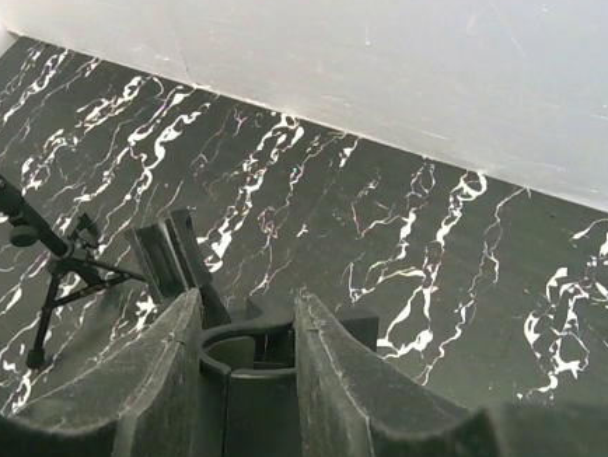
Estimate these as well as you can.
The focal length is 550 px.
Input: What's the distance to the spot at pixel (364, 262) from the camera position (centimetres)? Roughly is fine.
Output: Somewhere near 53 centimetres.
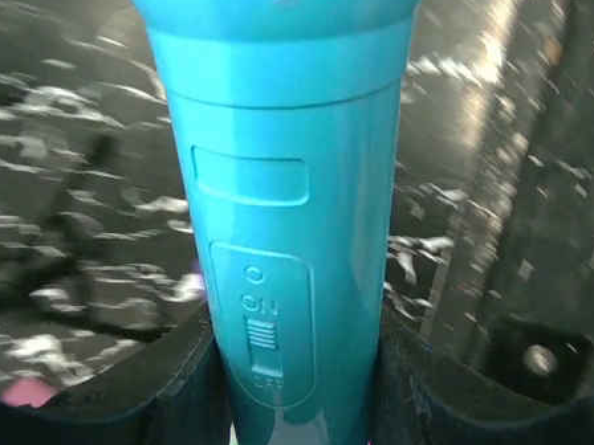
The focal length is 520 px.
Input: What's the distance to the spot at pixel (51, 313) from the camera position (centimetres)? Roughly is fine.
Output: Somewhere near 41 centimetres.
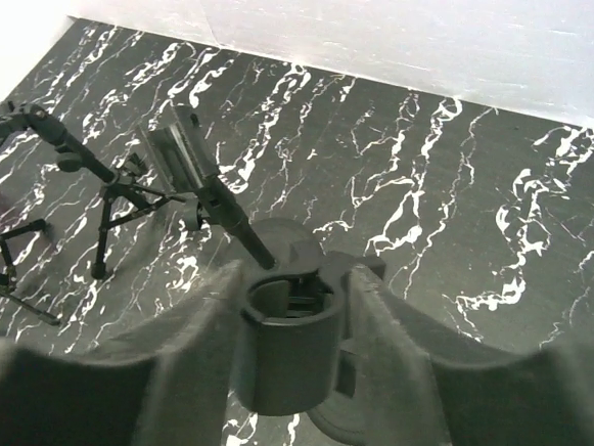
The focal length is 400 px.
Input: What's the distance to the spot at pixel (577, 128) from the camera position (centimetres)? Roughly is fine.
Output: Somewhere near 43 centimetres.
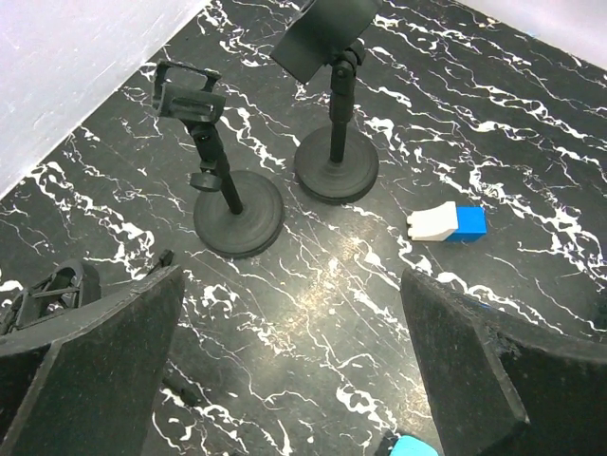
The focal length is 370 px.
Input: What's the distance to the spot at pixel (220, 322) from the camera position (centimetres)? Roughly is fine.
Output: Somewhere near 44 centimetres.
